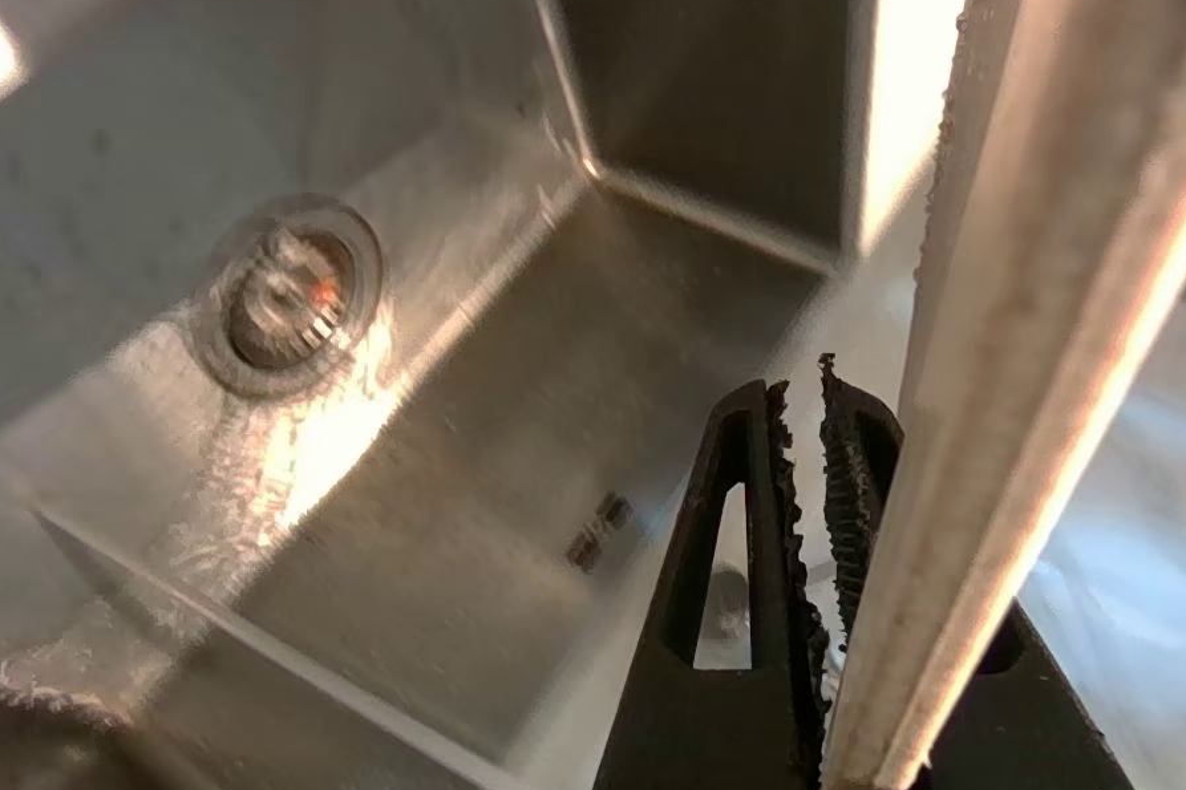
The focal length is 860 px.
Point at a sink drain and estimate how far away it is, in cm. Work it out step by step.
Position in the image: (287, 308)
Opposite edges: (258, 396), (322, 197)
Span in pixels = √((322 − 258)² + (396 − 197)²) = 209 px
Physical span ≈ 11.5 cm
Depth = focal length × physical span ÷ span in pixels = 860 × 11.5 ÷ 209 = 47.3 cm
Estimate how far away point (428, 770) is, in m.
0.46
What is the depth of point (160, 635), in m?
0.47
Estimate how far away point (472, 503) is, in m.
0.53
